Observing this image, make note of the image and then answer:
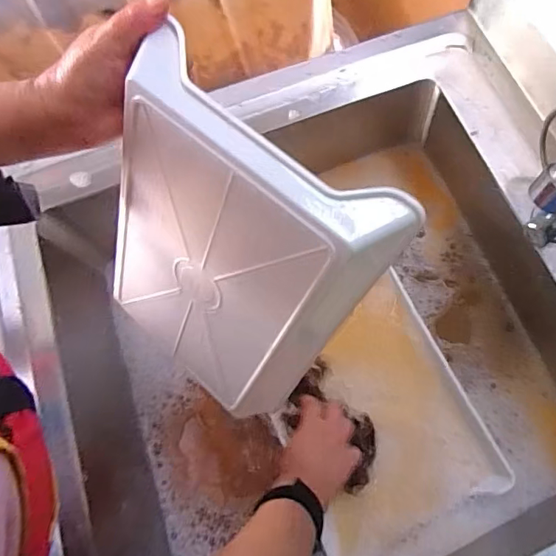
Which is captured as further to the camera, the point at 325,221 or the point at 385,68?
the point at 385,68

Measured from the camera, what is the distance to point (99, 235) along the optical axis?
2.296 ft

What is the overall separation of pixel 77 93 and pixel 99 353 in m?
0.439

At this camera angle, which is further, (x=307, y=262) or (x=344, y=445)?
(x=344, y=445)

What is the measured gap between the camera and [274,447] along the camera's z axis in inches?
25.97

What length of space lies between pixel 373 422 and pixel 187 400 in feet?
0.817

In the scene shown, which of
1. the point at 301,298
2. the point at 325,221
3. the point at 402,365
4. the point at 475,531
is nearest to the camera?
the point at 325,221

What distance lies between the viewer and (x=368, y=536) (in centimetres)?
61.7

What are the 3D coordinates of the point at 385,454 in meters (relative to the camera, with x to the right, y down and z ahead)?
(0.146, 0.226, 0.649)

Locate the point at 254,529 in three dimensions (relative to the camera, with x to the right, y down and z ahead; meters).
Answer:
(-0.012, 0.196, 0.419)

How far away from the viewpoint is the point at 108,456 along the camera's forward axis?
653mm

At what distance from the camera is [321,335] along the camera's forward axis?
0.425 metres

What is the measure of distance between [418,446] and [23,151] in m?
0.543

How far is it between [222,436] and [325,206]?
1.512 ft

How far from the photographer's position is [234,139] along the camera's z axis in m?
0.316

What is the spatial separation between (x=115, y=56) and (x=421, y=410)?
1.759 feet

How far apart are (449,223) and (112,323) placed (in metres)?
0.495

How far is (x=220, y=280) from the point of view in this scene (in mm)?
407

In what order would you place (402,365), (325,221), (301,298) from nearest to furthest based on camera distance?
(325,221), (301,298), (402,365)

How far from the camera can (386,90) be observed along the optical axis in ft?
1.931

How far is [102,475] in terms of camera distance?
0.641 m

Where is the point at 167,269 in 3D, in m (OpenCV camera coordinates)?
(-0.091, -0.011, 0.452)

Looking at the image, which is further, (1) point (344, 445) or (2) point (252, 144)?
(1) point (344, 445)
